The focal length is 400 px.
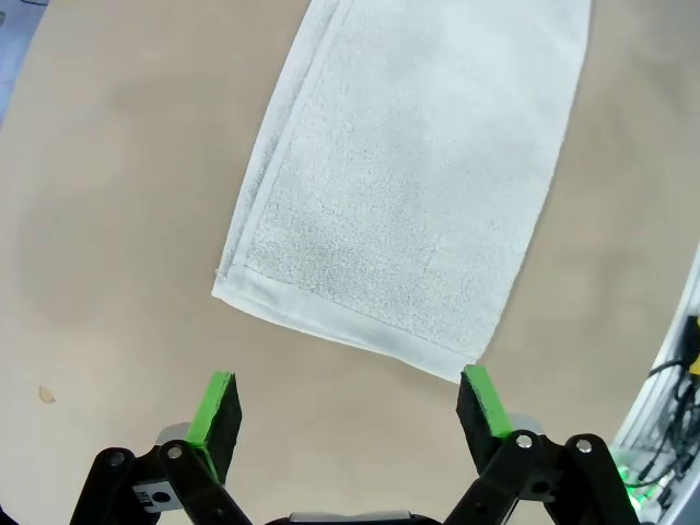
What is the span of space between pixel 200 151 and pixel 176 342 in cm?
13.0

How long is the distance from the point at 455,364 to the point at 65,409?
320mm

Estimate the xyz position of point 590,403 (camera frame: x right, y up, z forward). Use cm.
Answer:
(20.3, -11.2, 27.9)

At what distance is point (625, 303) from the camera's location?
26.4 cm

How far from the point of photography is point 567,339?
10.49 inches

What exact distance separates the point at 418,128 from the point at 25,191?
11.50 inches

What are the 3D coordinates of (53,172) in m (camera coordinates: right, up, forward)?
(-0.216, 0.071, 0.226)

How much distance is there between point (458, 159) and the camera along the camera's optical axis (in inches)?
9.38

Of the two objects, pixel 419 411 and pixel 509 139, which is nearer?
pixel 509 139

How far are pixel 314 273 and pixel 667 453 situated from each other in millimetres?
623

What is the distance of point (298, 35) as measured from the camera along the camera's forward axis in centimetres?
21.9

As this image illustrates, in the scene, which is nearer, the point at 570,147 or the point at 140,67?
the point at 140,67

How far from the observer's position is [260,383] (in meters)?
0.261

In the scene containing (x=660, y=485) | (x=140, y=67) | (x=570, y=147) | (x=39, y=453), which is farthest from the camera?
(x=660, y=485)

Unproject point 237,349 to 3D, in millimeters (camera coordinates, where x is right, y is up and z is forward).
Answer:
(-75, -53, 256)

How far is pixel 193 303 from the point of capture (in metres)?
0.249

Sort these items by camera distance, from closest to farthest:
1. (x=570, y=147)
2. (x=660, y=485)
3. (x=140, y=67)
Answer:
(x=140, y=67), (x=570, y=147), (x=660, y=485)

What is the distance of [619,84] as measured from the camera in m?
0.231

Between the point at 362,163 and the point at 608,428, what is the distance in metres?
0.312

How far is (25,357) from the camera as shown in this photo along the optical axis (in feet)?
0.824

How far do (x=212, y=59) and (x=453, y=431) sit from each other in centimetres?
31.1

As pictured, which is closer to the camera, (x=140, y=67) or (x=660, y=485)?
(x=140, y=67)

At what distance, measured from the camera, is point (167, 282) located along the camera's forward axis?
0.805ft
